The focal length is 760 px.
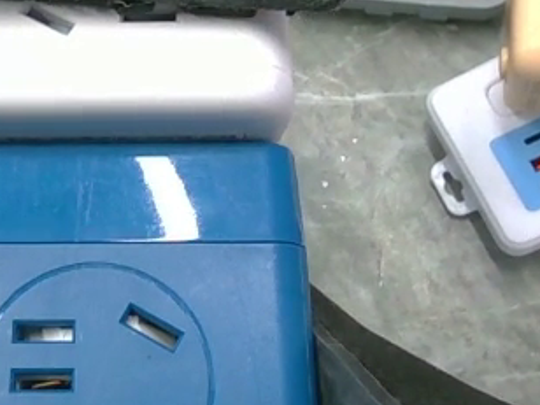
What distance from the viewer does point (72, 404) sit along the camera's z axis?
95 mm

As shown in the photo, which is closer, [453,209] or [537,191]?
[537,191]

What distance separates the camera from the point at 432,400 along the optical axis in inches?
3.37

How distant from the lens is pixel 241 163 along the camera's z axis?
4.28 inches

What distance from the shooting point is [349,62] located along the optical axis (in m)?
0.395

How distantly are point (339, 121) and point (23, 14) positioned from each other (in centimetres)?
29.4

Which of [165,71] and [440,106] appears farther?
[440,106]

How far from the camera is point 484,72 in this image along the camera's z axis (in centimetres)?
34.5

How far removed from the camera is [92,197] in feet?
0.341

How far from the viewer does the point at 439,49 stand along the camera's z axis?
15.31 inches

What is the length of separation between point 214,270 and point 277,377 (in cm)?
1.6

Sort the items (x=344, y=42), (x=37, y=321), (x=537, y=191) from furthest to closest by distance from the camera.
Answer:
(x=344, y=42)
(x=537, y=191)
(x=37, y=321)

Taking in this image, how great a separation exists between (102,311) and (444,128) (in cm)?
26.8

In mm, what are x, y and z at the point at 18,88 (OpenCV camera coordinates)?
(-34, -15, 98)

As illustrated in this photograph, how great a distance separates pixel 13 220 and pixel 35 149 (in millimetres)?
11

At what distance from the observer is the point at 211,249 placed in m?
0.104

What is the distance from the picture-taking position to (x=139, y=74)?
0.335 ft

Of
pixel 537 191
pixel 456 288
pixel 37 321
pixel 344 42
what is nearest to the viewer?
pixel 37 321

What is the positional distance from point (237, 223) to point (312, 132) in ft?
0.937

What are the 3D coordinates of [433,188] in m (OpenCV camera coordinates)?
(0.074, -0.007, 0.372)

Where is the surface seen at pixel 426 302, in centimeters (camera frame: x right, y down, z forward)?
(6.8, 4.5, 35.9)

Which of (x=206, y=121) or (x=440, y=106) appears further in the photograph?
(x=440, y=106)
